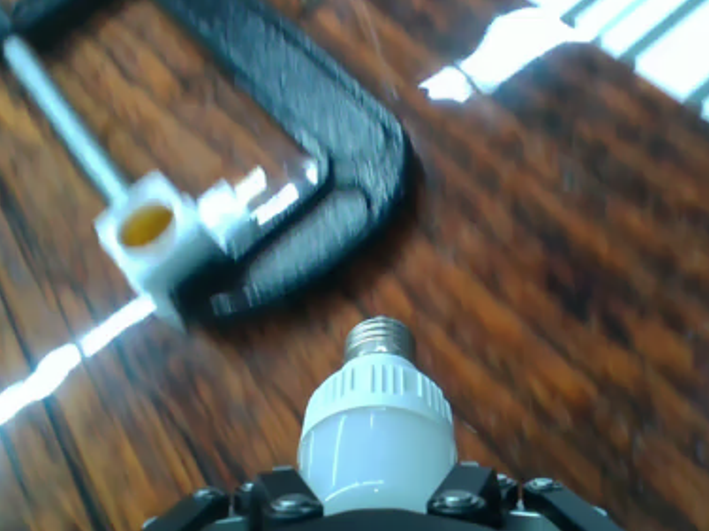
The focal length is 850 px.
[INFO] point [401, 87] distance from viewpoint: 429 millimeters
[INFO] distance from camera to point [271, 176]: 428 millimeters
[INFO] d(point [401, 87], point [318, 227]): 93 millimeters
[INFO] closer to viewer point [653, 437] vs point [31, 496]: point [653, 437]
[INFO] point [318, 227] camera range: 389 millimeters
